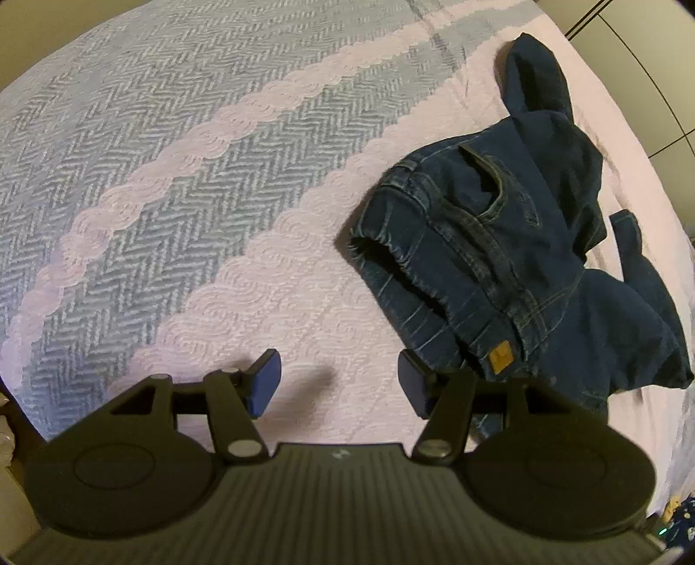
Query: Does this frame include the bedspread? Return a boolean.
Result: true
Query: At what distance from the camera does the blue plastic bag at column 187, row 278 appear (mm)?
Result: I don't see a blue plastic bag.
